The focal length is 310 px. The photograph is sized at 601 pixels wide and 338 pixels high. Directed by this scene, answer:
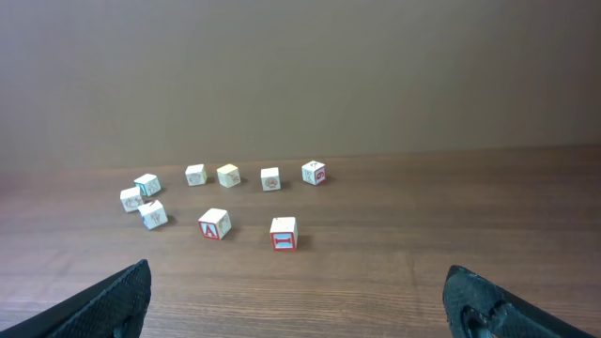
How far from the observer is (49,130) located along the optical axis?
0.679 m

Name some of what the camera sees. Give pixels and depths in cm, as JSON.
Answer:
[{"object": "red-marked cube", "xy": [283, 233], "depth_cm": 37.3}]

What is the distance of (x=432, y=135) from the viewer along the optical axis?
57.9 cm

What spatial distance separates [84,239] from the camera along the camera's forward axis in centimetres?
45.1

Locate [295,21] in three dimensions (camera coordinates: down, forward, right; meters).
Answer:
(-0.251, 0.516, -0.004)

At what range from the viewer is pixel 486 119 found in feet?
1.813

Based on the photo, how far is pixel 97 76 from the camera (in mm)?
606

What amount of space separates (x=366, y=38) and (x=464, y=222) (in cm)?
33.0

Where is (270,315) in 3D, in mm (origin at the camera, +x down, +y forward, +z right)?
(145, 298, -26)

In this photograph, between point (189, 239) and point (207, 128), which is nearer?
point (189, 239)

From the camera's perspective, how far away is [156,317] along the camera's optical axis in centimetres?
31.0

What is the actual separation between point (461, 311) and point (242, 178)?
20.23 inches

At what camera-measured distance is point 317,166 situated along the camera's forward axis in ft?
1.704

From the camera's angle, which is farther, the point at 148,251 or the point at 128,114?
the point at 128,114

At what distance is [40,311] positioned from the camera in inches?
13.21

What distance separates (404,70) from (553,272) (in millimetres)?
364

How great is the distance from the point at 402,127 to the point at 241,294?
0.420 metres

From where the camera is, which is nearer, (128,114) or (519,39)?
(519,39)
